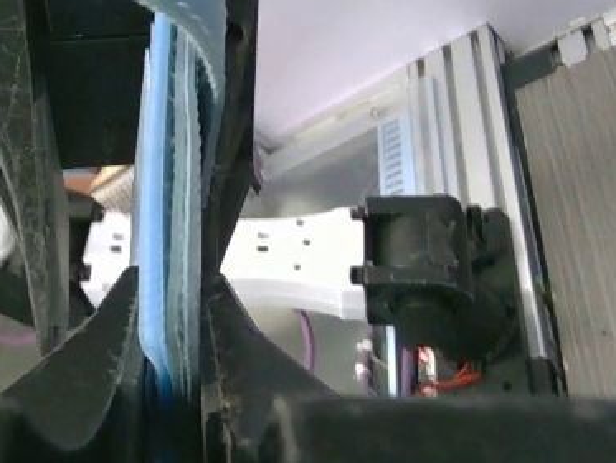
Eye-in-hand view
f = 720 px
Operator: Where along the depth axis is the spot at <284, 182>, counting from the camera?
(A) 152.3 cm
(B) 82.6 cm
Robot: (B) 82.6 cm
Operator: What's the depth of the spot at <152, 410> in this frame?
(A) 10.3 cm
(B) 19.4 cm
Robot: (A) 10.3 cm
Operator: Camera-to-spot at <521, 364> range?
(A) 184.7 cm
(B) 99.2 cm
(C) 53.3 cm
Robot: (C) 53.3 cm
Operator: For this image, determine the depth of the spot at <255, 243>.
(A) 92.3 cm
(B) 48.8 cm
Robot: (B) 48.8 cm
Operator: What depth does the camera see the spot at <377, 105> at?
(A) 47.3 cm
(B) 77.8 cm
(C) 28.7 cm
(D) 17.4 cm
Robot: (B) 77.8 cm
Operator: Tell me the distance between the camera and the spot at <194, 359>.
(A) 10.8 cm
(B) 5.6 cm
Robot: (A) 10.8 cm
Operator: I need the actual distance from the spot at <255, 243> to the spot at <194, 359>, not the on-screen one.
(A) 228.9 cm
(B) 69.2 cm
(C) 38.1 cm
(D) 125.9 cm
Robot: (C) 38.1 cm
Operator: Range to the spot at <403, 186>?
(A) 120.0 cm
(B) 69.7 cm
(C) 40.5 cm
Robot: (B) 69.7 cm
